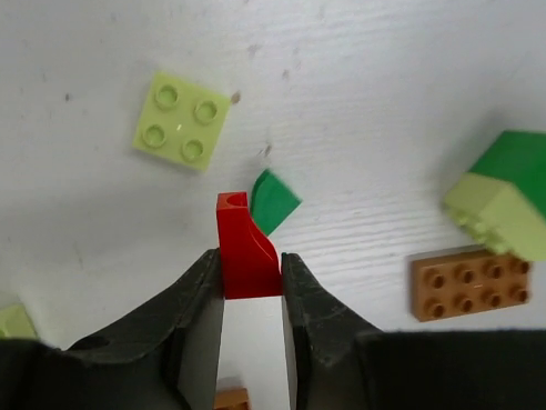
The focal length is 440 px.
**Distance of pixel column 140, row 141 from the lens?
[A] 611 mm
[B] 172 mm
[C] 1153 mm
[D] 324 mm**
[B] 172 mm

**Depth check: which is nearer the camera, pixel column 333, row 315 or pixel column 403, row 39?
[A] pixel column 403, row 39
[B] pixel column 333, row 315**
[B] pixel column 333, row 315

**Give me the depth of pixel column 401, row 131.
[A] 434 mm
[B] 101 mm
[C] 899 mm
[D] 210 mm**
[D] 210 mm

